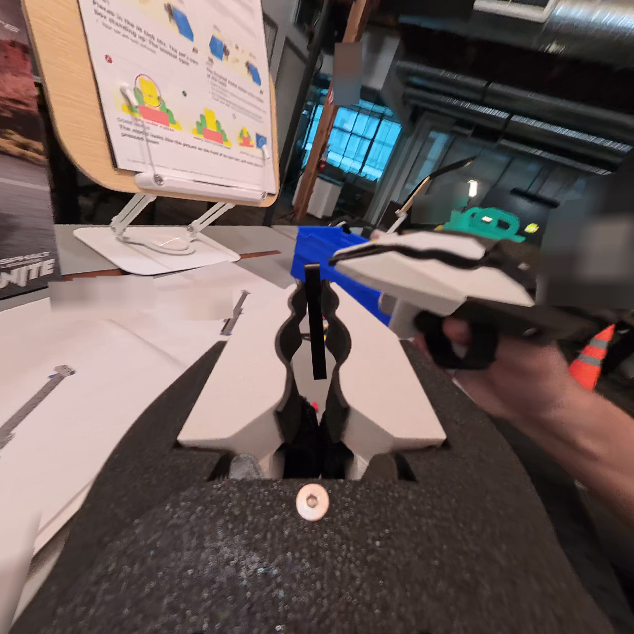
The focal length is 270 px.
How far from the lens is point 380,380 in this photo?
8.1 cm

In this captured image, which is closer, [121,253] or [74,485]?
[74,485]

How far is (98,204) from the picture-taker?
2042 millimetres

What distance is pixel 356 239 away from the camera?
696mm

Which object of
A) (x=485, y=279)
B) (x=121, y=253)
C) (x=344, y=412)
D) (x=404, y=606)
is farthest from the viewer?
(x=121, y=253)

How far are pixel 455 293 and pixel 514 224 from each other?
1326 mm

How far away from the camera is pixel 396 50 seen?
4420 millimetres

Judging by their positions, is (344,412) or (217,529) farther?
(344,412)

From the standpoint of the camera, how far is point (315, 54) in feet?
2.164

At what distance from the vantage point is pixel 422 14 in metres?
0.647

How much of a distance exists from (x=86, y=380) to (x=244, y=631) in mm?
243

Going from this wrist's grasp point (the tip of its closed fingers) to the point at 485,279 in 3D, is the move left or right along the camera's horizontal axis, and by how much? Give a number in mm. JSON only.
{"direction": "right", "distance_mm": 89}

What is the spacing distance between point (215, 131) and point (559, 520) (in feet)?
1.986

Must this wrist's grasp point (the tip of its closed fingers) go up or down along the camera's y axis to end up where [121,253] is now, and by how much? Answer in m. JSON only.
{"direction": "up", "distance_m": 0.082}

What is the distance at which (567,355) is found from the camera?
9.166 feet

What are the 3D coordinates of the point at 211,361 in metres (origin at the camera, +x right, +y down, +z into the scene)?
(-0.034, 0.014, 0.087)

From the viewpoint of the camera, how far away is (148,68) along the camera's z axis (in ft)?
1.002

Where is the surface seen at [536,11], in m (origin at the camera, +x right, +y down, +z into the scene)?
(1.862, -2.590, 2.257)

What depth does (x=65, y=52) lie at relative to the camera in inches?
9.69

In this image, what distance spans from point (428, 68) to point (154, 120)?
5.994 metres

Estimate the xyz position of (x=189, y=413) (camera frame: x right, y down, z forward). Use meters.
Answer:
(-0.034, 0.026, 0.070)

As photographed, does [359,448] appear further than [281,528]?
Yes

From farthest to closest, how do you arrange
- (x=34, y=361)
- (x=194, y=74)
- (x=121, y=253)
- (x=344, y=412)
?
(x=121, y=253), (x=194, y=74), (x=34, y=361), (x=344, y=412)

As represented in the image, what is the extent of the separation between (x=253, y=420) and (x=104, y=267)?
0.416 metres

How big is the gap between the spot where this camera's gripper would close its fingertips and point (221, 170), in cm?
35.8

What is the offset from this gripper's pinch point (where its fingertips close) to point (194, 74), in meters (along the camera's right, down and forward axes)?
(-0.162, -0.307, 0.199)
